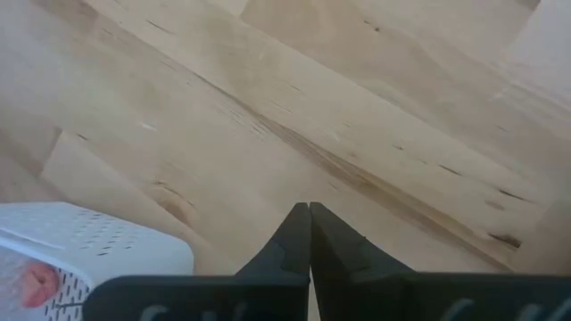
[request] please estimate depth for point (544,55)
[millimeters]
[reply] 159 millimeters
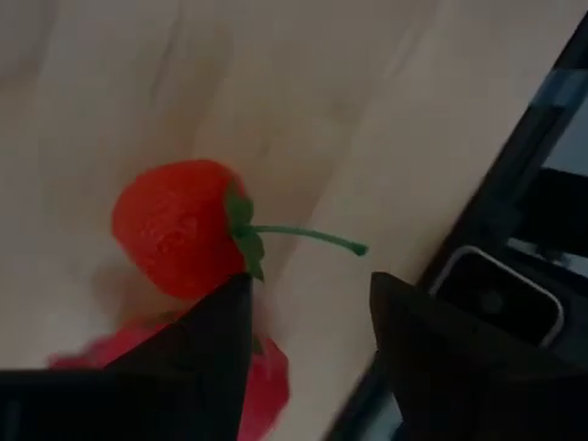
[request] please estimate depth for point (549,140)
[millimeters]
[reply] 154 millimeters
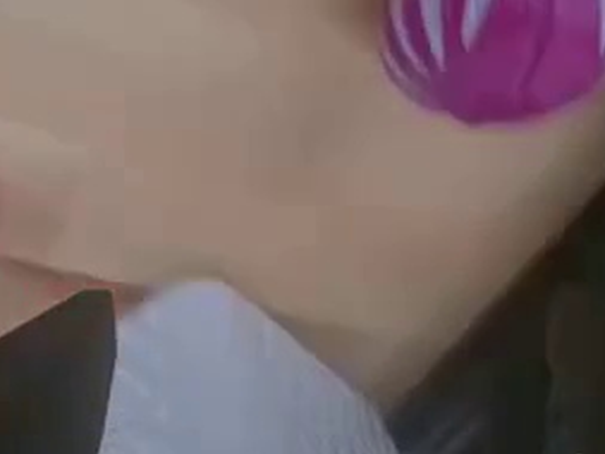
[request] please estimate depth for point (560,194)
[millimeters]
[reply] 276 millimeters
